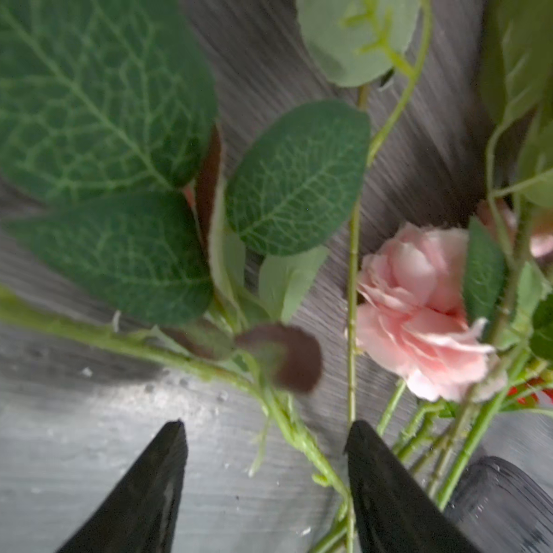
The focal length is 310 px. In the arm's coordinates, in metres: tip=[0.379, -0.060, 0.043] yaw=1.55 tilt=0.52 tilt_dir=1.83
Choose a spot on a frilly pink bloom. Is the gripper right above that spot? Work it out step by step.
Frilly pink bloom: pixel (416, 337)
Spot straight below the gripper: (220, 379)
Error right in the image ~ 0.058 m
Error up in the image ~ 0.021 m
Image right, in the arm's axes = (cos(yaw), sin(yaw)) = (cos(1.55), sin(1.55)) = (0.021, 1.000)
Image up, in the arm's axes = (-sin(yaw), cos(yaw)) = (-1.000, 0.021)
Move = error right * image right + error up * image up = 0.058 * (0.021, 1.000) + 0.021 * (-1.000, 0.021) = (-0.020, 0.058) m
Goal = tip + move = (0.379, -0.060) + (-0.020, 0.058) = (0.359, -0.002) m
Distance to move = sqrt((-0.020)**2 + 0.058**2) = 0.061 m
Lined up (within 0.02 m)? 0.061 >= 0.02, so no
